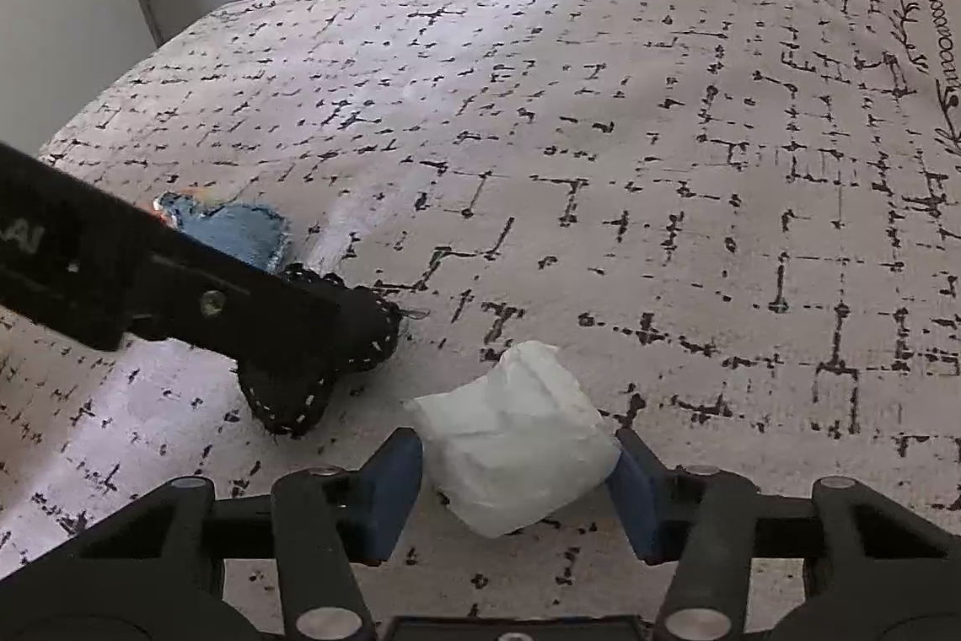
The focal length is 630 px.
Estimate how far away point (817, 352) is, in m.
0.174
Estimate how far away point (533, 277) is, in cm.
21.3
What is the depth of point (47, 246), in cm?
7.7
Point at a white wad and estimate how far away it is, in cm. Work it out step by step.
Pixel: (515, 439)
Endpoints: (431, 483), (590, 399)
Size in the image = √((590 − 431)² + (483 − 399)²) = 180 px
Actual size ≈ 3.8 cm
Distance = focal length × actual size / size in the image = 630 × 3.8 / 180 = 13.3 cm
